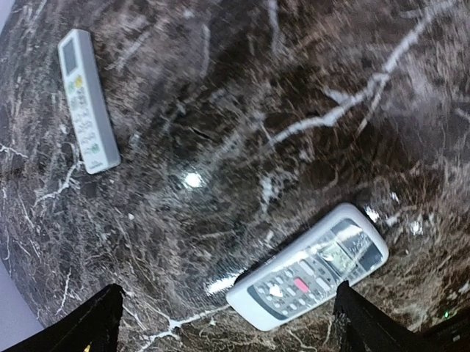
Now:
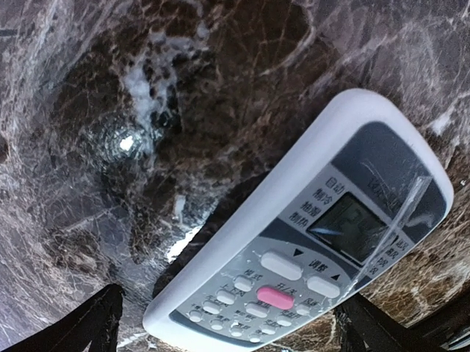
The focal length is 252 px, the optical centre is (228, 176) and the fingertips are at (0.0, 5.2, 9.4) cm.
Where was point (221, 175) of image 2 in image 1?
[291, 226]
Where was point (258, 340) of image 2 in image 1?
[286, 313]
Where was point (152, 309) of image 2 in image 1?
[237, 285]
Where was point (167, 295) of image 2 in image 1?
[251, 276]
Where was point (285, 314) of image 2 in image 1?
[303, 297]
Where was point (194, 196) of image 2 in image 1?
[277, 233]
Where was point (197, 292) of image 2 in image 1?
[267, 275]
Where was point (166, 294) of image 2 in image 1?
[251, 275]
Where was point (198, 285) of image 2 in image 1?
[269, 271]
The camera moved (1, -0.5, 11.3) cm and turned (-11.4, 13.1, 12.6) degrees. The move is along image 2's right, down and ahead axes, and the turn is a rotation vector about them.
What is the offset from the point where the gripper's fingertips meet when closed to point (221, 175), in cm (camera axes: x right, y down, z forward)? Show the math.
In image 1: (291, 226)
Lens distortion: too large to triangulate
Depth ≈ 7.6 cm
Right of the camera = (x − centre x) × depth / focal length = (221 − 228) × 7.6 / 252 = -0.2 cm
Down from the camera = (y − centre y) × depth / focal length = (175 − 176) × 7.6 / 252 = 0.0 cm
Offset = (right, down, depth) − fingertips = (-0.2, 0.0, 7.6) − (0.0, 5.2, 9.4) = (-0.2, -5.2, -1.8) cm
Would the fingertips close on that exact spot? no
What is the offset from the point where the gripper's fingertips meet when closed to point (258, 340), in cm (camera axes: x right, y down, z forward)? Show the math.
In image 1: (286, 313)
Lens distortion: significant, but it mostly cancels in the depth
Without the rotation = (286, 313) rotated by (11.4, -13.1, -12.6) degrees = (246, 243)
Parallax in y = 243 − 340 = -97 px
Pixels from centre = 243 − 176 = 67 px
Depth = (focal length × move down − pixels from centre × move ahead) / parallax = (252 × (-0.5) − 67 × 11.3) / (-97) = (-126 − 757.1) / (-97) = -883.1 / (-97) = 9.1 cm
Right of the camera ≈ 1.3 cm
Down from the camera ≈ 7.0 cm
Offset = (right, down, depth) − fingertips = (1.3, 7.0, 9.1) − (0.0, 5.2, 9.4) = (1.3, 1.8, -0.3) cm
Would the fingertips close on that exact spot? maybe
